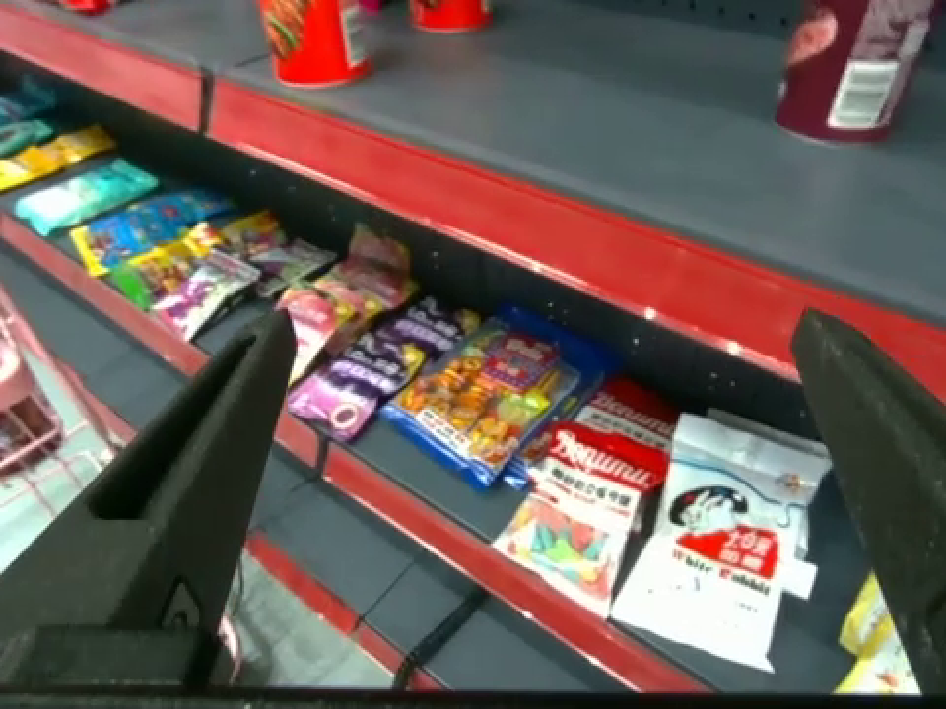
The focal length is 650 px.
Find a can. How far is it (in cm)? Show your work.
Pixel: (858, 40)
Opposite edges: (793, 40), (908, 81)
Size in pixels = sqrt((908 - 793)^2 + (81 - 40)^2) = 122 px
Real size ≈ 6.0 cm
Depth = focal length * real size / size in pixels = 650 * 6.0 / 122 = 32.0 cm
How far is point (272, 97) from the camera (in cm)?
41.0
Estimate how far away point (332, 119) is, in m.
0.38
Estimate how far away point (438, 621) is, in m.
0.98
